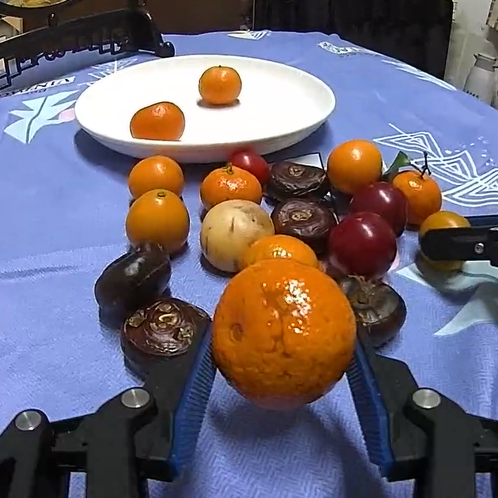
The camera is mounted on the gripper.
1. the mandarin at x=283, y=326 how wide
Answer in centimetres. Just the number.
4.0
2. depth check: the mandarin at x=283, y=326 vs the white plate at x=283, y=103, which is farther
white plate
